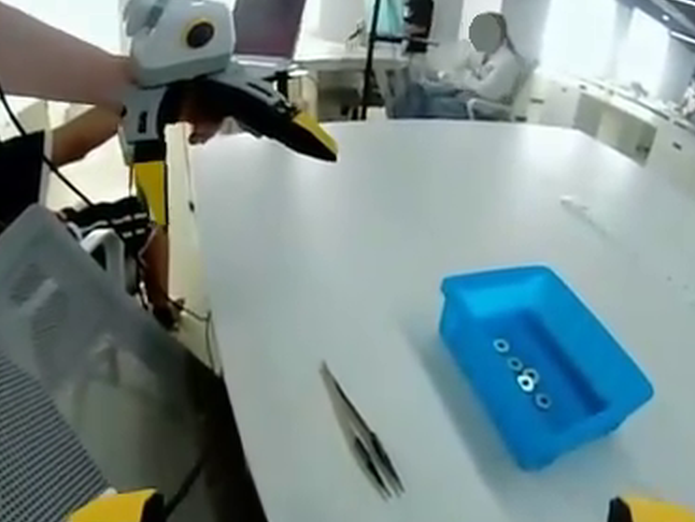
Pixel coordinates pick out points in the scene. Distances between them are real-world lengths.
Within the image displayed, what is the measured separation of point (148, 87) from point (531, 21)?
4626 millimetres

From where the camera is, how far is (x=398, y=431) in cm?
25.8

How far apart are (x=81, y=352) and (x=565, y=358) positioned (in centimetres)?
41.2

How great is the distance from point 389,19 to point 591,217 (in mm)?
1659

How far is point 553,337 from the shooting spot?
329 millimetres

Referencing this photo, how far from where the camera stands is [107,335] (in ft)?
0.97

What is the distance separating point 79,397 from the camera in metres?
0.23

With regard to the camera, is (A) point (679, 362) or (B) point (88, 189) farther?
(B) point (88, 189)

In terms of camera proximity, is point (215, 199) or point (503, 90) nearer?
point (215, 199)

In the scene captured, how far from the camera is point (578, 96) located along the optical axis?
8.434 feet

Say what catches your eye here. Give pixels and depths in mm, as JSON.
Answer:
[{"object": "container", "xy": [544, 363], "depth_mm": 305}]

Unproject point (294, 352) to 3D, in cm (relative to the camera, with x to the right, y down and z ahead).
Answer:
(-4.5, 7.5, 31.9)

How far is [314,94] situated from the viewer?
236.0 cm

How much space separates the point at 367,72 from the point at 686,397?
7.171 feet

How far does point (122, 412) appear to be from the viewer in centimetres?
26.0

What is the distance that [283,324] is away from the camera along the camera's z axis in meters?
0.35

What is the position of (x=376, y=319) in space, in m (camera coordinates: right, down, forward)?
(0.026, 0.052, 0.353)

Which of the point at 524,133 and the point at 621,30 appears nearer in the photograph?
the point at 524,133
